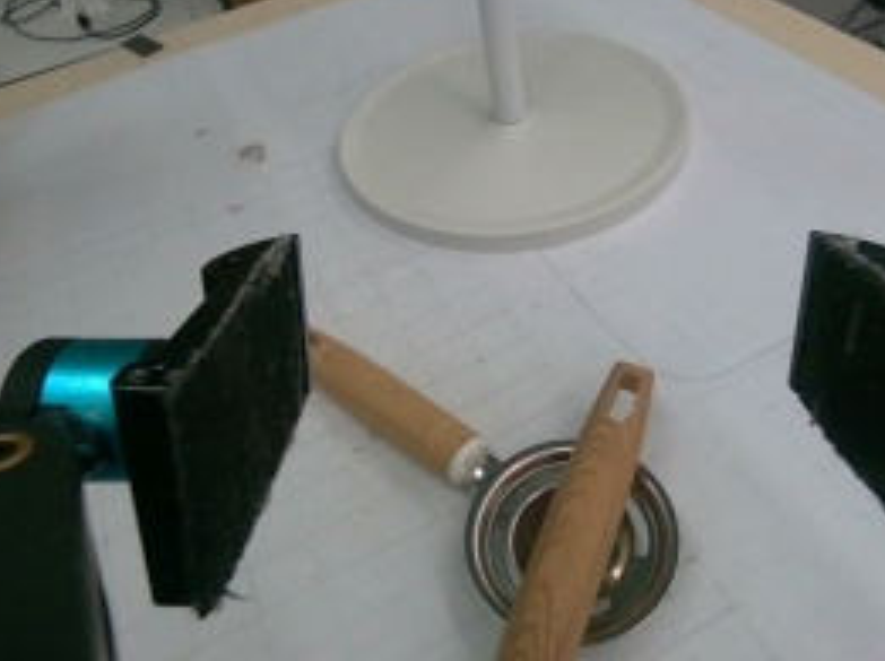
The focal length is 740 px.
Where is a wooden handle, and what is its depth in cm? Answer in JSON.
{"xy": [557, 594], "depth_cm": 21.7}
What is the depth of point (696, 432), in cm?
28.5
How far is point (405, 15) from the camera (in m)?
0.586
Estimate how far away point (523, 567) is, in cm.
24.5
